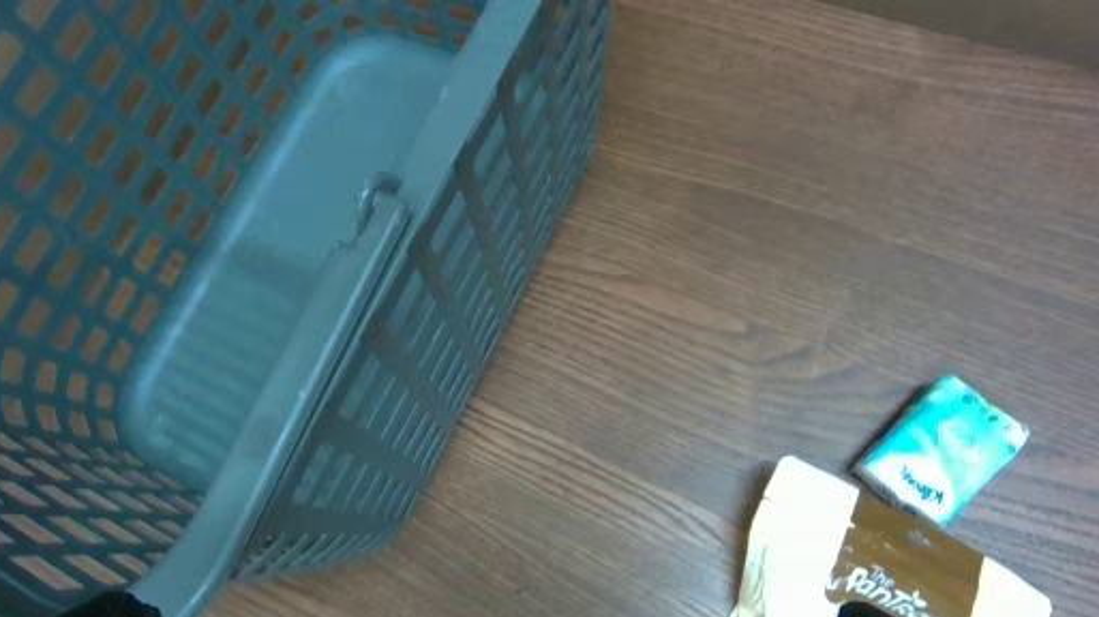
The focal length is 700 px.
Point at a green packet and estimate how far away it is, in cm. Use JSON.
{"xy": [952, 440], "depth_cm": 37.8}
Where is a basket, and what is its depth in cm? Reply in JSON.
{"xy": [176, 215], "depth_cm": 46.8}
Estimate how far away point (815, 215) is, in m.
0.460
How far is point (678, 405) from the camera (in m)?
0.442
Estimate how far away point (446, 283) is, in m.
0.287
